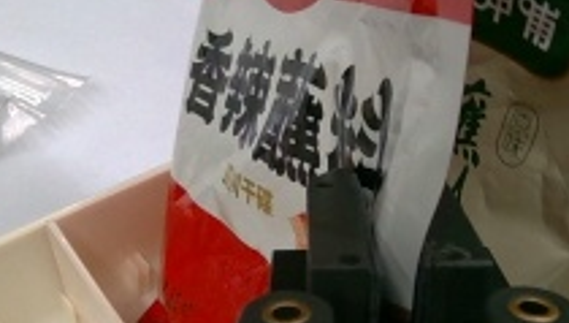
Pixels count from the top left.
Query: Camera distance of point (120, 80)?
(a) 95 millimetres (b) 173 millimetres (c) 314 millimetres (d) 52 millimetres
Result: c
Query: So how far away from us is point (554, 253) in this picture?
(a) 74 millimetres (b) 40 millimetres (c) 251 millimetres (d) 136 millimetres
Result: d
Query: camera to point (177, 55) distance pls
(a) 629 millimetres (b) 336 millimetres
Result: b
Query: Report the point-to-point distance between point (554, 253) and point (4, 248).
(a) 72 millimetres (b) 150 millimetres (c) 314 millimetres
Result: b
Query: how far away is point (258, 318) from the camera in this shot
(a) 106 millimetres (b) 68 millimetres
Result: b
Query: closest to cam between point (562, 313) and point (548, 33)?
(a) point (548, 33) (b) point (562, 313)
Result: b
